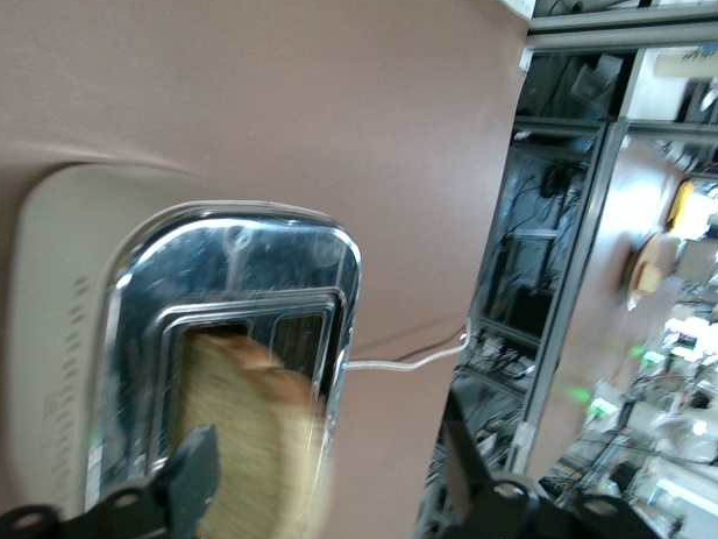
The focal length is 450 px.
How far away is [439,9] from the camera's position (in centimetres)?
51.5

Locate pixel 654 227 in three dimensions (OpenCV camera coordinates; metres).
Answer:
(1.097, -0.156, 1.653)

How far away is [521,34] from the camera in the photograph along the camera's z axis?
2.129 ft

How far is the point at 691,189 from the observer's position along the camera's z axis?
6.000 feet

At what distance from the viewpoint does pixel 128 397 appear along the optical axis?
7.60 inches

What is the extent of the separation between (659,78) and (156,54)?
1328 mm

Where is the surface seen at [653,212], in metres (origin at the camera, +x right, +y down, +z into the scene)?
(1.044, -0.202, 1.579)

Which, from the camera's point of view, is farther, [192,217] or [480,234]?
[480,234]

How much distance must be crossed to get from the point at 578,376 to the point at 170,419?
1.548 m

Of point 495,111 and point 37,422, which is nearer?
point 37,422

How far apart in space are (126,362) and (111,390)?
13 millimetres

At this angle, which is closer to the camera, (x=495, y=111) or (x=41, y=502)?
(x=41, y=502)

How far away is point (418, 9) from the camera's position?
0.492 m

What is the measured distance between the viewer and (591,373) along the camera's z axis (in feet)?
5.285

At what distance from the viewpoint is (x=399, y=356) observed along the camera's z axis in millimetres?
659

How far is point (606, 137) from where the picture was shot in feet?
3.683

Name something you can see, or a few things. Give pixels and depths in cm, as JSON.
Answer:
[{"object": "brown bread", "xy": [254, 446], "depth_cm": 19.9}]

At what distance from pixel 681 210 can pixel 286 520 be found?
2162 mm
